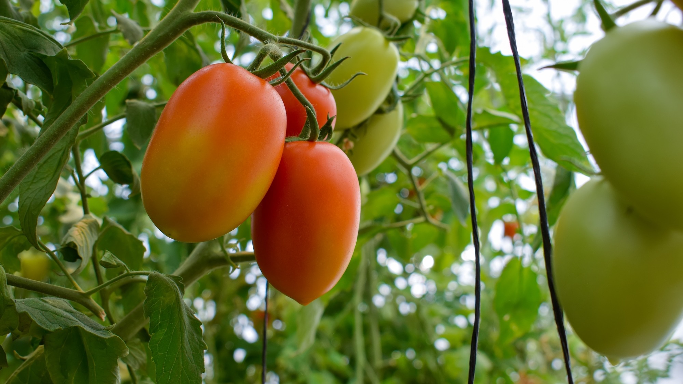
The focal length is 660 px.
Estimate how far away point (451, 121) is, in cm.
49.5
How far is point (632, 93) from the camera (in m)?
0.242
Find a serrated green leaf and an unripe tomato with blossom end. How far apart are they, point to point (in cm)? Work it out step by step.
Serrated green leaf: at (43, 184), depth: about 31.1 cm
Unripe tomato with blossom end: at (212, 154), depth: about 26.6 cm
Offset across the image: about 8.9 cm
Depth offset = 31.1 - 26.6 = 4.5 cm
Total distance = sqrt(offset across the image^2 + depth offset^2) = sqrt(8.9^2 + 4.5^2) = 10.0 cm
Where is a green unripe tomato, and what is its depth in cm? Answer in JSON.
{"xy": [364, 85], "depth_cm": 39.4}
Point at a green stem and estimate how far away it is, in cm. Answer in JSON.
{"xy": [189, 276], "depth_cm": 38.6}
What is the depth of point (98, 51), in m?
0.438
